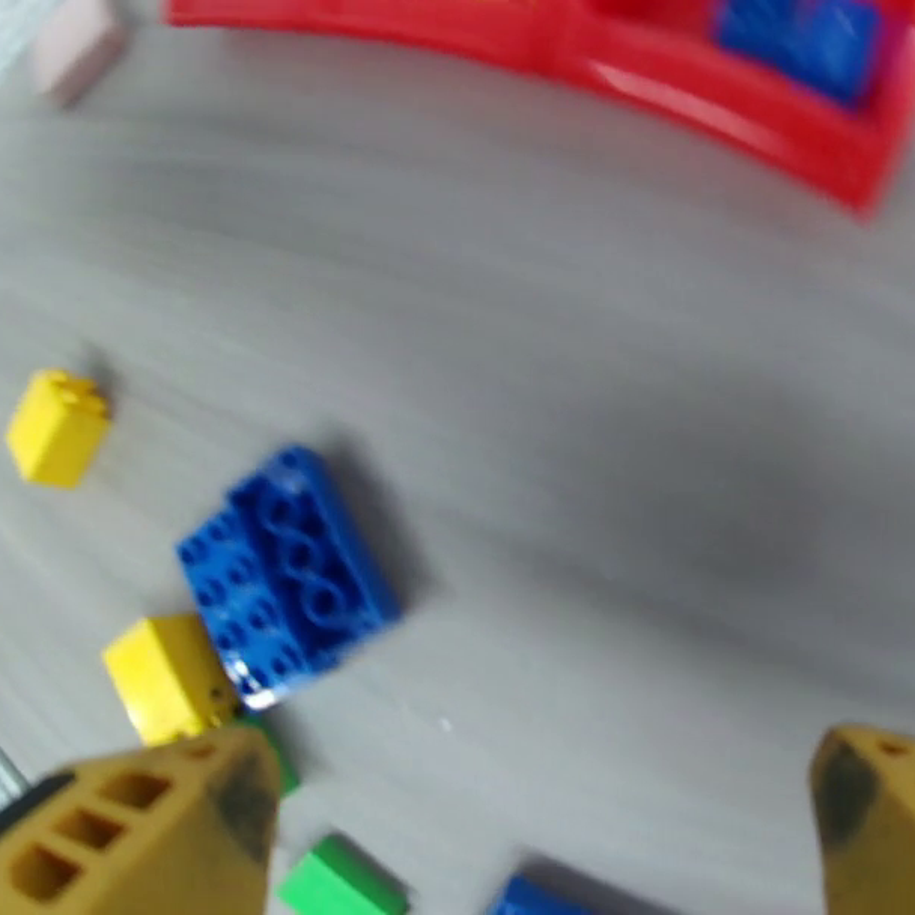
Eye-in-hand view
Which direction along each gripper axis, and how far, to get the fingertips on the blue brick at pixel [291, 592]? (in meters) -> The gripper should go 0.084 meters left, 0.035 meters down and 0.086 meters forward.
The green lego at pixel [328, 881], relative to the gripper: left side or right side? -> Left, no doubt.
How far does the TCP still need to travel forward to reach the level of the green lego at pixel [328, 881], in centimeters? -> 2.6 centimeters more.
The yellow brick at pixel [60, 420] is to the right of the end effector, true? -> nope
